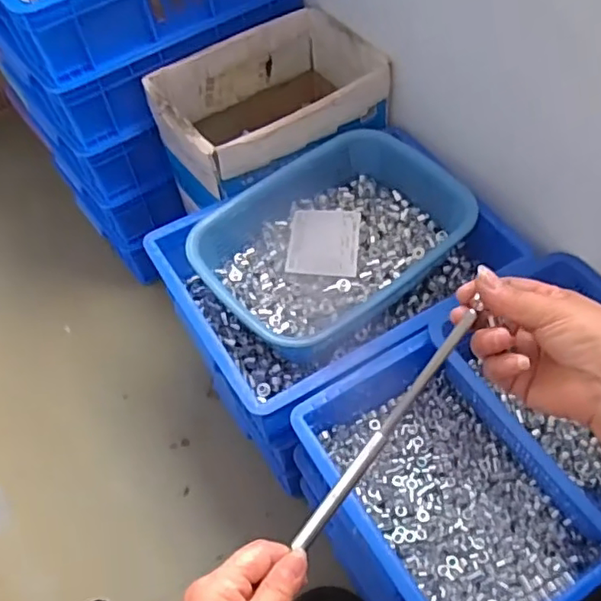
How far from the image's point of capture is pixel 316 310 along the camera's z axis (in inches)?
29.21

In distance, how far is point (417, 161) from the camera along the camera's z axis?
0.823 metres

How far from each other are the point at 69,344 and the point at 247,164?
0.515 metres

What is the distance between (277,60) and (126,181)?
0.306m

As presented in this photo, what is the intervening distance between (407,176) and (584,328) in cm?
52.7

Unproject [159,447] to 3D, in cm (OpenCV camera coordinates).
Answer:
(-22.4, 23.5, 95.9)

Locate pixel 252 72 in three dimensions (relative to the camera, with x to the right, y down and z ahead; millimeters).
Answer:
(-73, -353, 953)

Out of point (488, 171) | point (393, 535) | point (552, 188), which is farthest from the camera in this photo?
point (488, 171)

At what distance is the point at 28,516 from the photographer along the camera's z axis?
90.9 centimetres

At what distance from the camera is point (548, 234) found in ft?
2.512

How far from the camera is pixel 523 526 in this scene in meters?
0.611

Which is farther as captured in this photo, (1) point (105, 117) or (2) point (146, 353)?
(2) point (146, 353)

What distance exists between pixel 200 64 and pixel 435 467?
0.654 meters

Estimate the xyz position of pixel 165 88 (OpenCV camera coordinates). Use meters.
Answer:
(-0.190, -0.301, 0.879)

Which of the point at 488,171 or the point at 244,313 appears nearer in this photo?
the point at 244,313

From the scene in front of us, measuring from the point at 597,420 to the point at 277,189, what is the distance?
0.588 meters

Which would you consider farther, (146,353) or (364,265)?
(146,353)

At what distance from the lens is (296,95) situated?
105.7cm

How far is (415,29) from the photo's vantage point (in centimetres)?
80.9

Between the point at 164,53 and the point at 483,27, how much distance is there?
1.429ft

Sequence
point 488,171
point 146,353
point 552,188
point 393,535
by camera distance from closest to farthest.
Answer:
point 393,535 < point 552,188 < point 488,171 < point 146,353

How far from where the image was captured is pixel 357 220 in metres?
0.817

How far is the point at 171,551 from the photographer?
86.4cm
